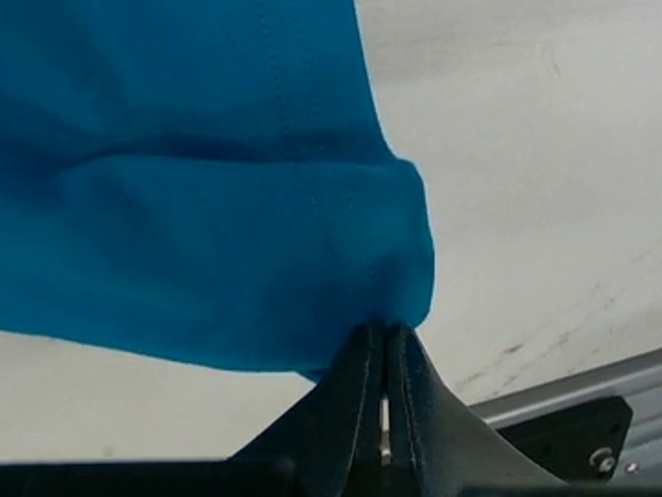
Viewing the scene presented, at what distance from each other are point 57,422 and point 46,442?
0.01 meters

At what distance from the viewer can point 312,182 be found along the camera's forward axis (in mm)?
184

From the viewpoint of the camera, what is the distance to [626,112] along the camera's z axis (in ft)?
0.81

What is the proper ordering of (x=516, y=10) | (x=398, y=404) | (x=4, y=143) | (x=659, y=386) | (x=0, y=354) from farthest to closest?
1. (x=659, y=386)
2. (x=0, y=354)
3. (x=516, y=10)
4. (x=4, y=143)
5. (x=398, y=404)

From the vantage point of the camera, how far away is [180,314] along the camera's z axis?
7.81 inches

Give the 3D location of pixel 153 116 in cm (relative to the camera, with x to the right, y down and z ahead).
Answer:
(-4.4, -3.3, 18.6)

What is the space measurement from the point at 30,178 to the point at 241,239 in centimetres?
5.4

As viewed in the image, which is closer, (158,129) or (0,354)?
(158,129)

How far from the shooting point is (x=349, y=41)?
0.19 metres

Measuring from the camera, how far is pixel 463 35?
21.2 centimetres

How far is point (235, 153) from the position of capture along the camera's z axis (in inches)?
7.56

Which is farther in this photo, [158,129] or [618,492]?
[158,129]

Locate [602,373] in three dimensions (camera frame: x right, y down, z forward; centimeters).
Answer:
(13.3, 6.1, 34.2)

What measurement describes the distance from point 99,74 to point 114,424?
0.14 m

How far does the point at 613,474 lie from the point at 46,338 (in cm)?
22.9

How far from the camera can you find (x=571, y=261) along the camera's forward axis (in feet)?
0.94

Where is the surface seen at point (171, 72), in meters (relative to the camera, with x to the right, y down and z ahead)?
(-0.039, -0.043, 0.182)

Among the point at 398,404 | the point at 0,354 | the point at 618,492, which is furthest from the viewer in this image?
the point at 0,354

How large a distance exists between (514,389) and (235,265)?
0.19 m

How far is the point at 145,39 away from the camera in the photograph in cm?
17.7

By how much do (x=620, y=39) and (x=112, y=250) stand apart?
0.17 m

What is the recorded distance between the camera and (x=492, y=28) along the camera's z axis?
0.702ft

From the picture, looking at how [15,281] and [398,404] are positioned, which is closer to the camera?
[398,404]
